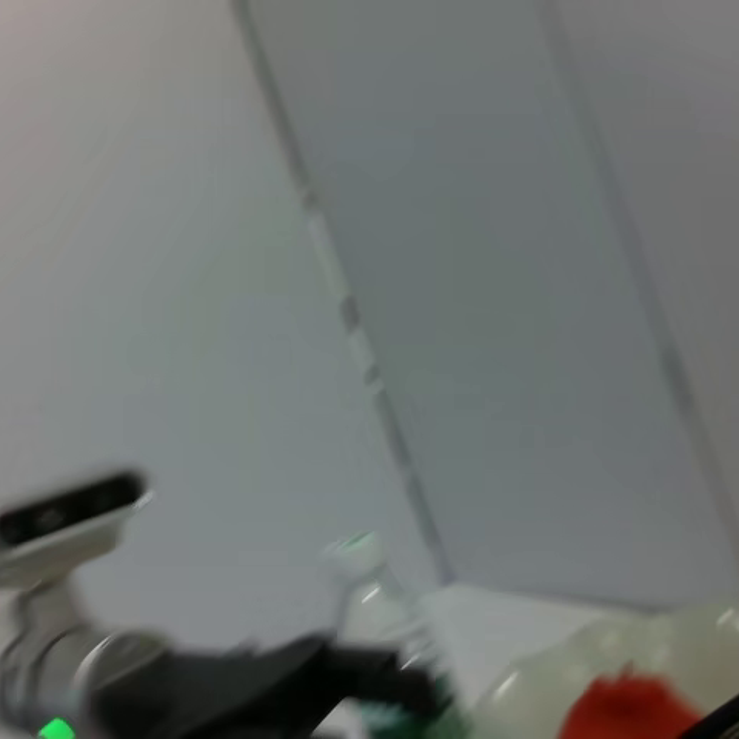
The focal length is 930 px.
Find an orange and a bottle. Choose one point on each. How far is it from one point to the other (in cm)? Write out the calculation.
Orange: pixel (630, 710), depth ≈ 47.7 cm
Bottle: pixel (368, 578), depth ≈ 51.7 cm
Difference across the image ≈ 14.4 cm
Depth difference = 51.7 − 47.7 = 4.0 cm
Total distance = √(difference across the image² + depth difference²) = √(14.4² + 4.0²) = 14.9 cm
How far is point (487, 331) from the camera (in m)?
0.814
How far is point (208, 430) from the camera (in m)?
0.940
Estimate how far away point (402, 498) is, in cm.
101.1
